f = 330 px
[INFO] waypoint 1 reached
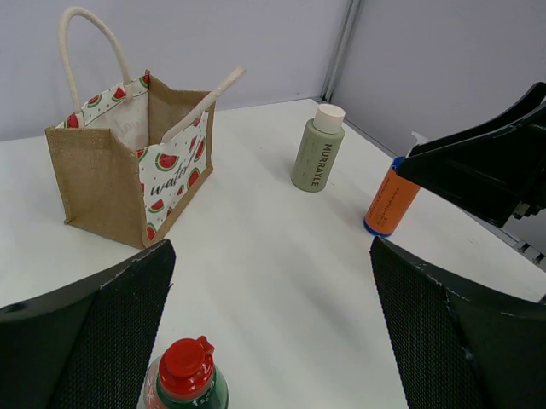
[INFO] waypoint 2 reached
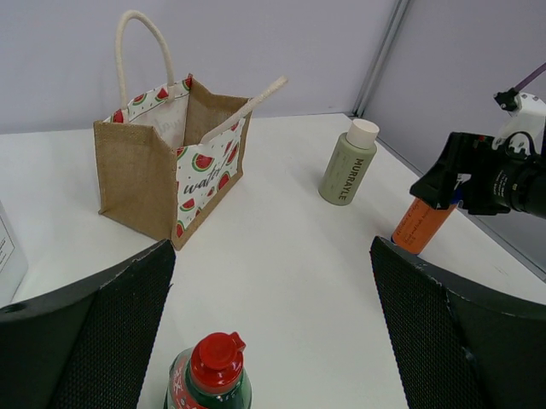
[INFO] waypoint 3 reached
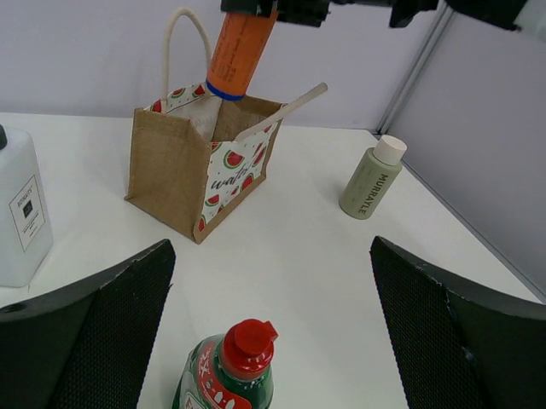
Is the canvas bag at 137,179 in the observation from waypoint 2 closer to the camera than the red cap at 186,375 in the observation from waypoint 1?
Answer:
nope
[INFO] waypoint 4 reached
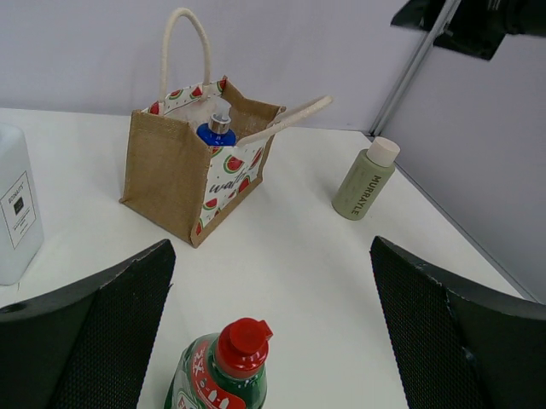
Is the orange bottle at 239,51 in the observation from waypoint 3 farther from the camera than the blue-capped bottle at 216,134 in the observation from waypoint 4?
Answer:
nope
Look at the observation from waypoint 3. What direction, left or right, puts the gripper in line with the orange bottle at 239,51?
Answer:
left
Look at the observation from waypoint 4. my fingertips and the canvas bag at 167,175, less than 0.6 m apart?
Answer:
yep
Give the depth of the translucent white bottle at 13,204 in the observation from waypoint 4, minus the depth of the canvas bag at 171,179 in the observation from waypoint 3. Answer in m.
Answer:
-0.132 m
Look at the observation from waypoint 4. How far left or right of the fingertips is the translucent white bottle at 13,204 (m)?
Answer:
left: 0.248 m
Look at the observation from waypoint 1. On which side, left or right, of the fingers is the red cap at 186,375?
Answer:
left
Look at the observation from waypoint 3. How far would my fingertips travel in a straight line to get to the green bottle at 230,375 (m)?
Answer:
approx. 0.091 m
